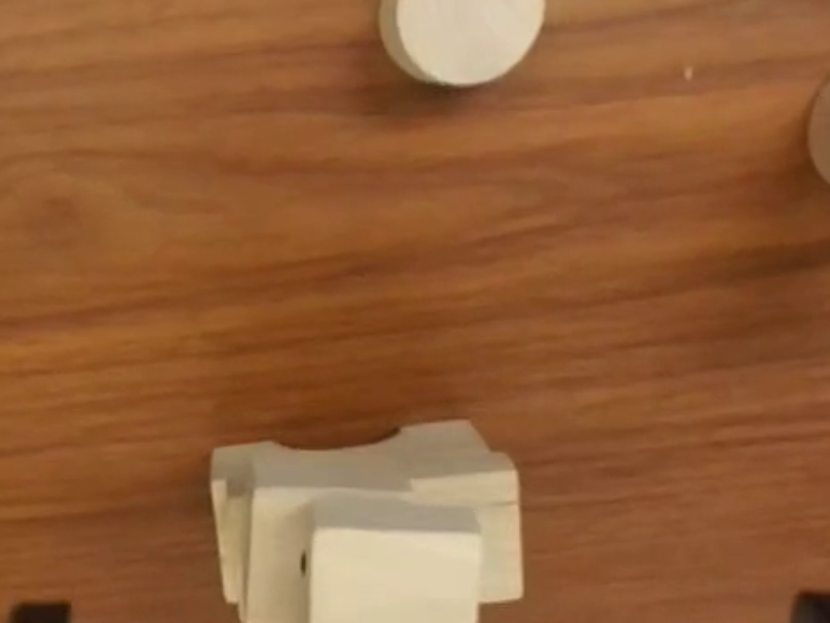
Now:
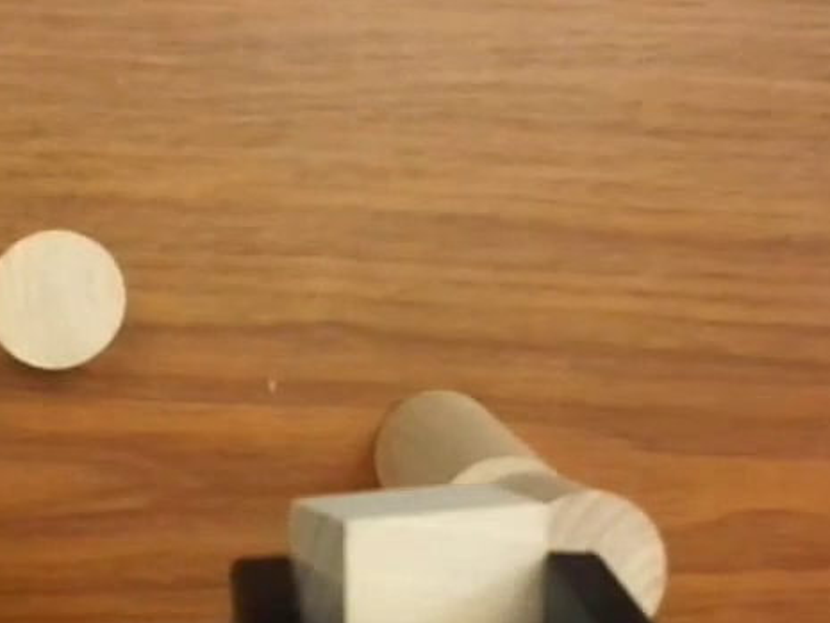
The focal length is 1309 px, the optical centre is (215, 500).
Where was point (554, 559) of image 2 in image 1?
moved
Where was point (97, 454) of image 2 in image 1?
[503, 173]
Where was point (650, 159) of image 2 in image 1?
out of view
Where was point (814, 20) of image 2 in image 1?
out of view
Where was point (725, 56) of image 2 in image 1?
out of view
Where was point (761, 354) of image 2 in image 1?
out of view
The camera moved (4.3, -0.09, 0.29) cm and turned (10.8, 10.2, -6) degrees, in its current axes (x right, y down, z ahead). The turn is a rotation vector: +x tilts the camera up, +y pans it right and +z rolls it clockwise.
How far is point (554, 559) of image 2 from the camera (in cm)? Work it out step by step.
Same point in image 1: it moved, so can't triangulate
Depth by eye ≈ 16.5 cm
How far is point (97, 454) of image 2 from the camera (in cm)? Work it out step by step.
Same point in image 1: (503, 173)
Lens distortion: small
Corrected for the turn = (503, 173) rotated by (-10.8, -10.2, 6) degrees = (279, 449)
Shift in x = 279 - 97 = 182 px
Pixels from centre = 279 - 215 = 64 px
Depth = (focal length · move right - pixels from centre · move ahead) / shift = (1309 · 4.3 - 64 · 0.29) / 182 = (5628.7 - 18.56) / 182 = 5610.14 / 182 = 30.8 cm
